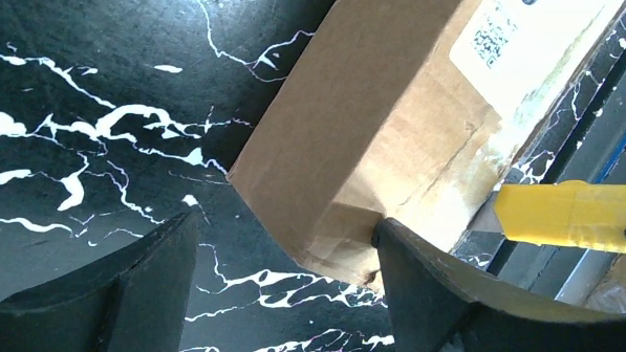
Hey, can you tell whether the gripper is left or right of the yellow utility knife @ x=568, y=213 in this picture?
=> Left.
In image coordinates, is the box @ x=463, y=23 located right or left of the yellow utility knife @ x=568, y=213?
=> Left.
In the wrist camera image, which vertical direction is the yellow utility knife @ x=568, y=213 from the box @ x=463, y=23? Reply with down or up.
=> Down.
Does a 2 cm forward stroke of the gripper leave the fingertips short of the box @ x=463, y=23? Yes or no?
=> Yes.
